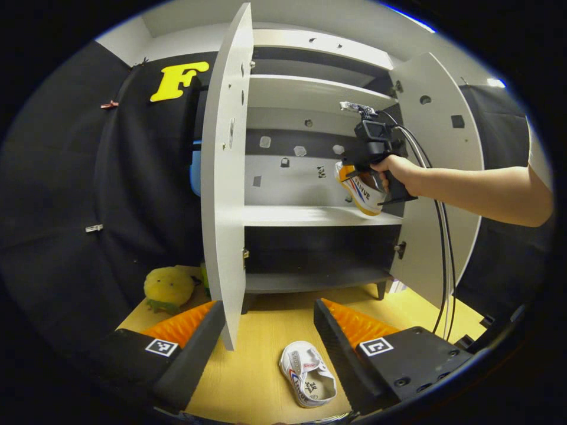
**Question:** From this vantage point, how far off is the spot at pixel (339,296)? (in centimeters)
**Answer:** 55.6 cm

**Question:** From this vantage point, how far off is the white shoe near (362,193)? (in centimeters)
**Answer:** 43.1 cm

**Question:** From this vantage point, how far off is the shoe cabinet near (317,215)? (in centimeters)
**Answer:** 48.7 cm

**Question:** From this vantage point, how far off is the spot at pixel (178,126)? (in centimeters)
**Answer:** 66.4 cm

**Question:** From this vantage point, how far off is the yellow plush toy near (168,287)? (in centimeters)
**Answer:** 43.4 cm

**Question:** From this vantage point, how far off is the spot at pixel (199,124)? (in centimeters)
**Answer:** 68.5 cm

